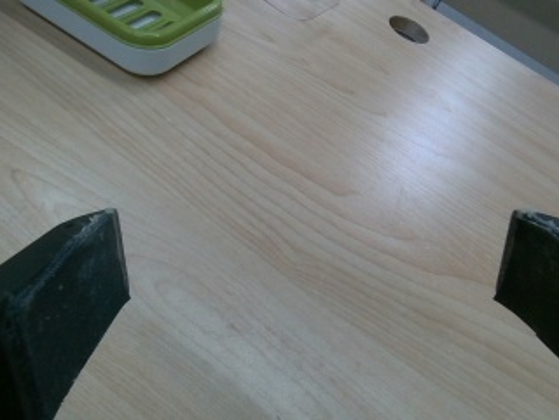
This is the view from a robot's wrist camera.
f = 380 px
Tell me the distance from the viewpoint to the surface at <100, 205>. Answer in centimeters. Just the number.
20.2
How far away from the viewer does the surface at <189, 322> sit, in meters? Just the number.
0.181
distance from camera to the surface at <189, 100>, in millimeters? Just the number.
261
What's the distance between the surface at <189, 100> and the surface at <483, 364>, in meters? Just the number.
0.244
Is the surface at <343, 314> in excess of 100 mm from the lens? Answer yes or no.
Yes.
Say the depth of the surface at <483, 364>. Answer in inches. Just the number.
8.2
